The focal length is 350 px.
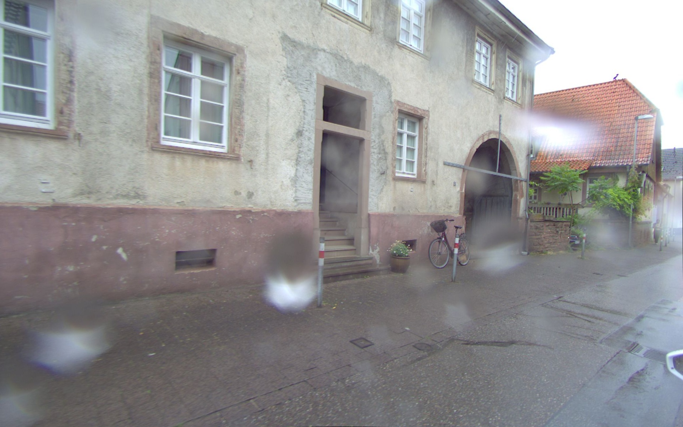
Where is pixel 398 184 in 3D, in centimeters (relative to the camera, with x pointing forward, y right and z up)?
(818, 127, 72)

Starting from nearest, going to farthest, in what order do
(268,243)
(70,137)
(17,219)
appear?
1. (17,219)
2. (70,137)
3. (268,243)

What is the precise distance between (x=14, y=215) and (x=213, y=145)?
8.20ft

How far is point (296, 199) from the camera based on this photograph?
632 centimetres

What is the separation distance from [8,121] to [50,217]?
3.62 feet

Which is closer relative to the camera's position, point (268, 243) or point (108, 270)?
point (108, 270)

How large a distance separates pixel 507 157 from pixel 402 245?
22.8 feet

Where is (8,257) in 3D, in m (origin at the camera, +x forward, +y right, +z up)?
(3.80, -3.64, -0.43)

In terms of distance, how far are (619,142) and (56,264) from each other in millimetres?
24836

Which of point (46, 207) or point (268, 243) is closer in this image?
point (46, 207)

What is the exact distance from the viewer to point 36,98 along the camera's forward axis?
4314 mm

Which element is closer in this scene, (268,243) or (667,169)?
(268,243)

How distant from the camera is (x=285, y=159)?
6.10m

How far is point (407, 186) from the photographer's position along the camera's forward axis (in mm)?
8421

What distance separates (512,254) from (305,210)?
828 centimetres

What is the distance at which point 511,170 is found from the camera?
12.5 m

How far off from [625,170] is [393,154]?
16220mm

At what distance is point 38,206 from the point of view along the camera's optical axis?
394cm

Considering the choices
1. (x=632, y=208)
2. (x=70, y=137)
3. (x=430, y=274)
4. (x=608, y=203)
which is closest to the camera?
(x=70, y=137)

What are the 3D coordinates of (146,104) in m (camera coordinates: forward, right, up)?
(4.67, -2.63, 1.42)

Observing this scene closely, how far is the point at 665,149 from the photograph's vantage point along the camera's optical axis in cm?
4741

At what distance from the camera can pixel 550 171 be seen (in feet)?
52.3

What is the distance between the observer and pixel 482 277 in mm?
7364
